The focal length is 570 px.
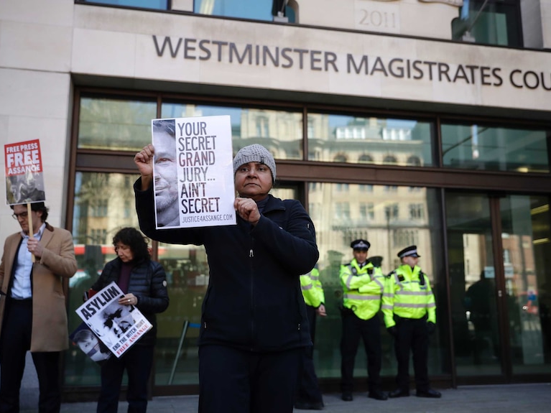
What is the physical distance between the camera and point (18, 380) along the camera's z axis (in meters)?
5.38

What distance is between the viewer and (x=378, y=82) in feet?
29.1

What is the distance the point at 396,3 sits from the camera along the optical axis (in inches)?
370

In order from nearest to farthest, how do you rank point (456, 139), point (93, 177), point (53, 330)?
1. point (53, 330)
2. point (93, 177)
3. point (456, 139)

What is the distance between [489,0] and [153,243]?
7.29 m

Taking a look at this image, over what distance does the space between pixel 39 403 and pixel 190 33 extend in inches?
208

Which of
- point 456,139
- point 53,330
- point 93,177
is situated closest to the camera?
point 53,330

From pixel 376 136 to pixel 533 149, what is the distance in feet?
9.65

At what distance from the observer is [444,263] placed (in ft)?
30.2

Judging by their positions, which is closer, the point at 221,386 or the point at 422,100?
the point at 221,386

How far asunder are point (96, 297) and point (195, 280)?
10.3 feet

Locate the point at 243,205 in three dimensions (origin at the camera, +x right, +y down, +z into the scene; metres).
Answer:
(-0.15, 0.00, 2.66)

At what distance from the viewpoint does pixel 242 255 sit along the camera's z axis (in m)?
2.86

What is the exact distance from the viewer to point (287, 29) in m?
8.61

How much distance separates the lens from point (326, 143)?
9136 millimetres

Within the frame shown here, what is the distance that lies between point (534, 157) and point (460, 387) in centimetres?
415

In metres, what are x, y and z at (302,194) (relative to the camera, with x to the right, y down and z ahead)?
(0.41, -0.19, 8.90)

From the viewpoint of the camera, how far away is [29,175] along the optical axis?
5310 millimetres

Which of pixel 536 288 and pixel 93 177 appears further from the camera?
pixel 536 288

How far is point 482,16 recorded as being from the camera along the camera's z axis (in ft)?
33.2

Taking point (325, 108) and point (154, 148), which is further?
point (325, 108)

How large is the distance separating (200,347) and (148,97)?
6.32 meters

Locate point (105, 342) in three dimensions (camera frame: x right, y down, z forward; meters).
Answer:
(-1.57, 1.25, 5.31)
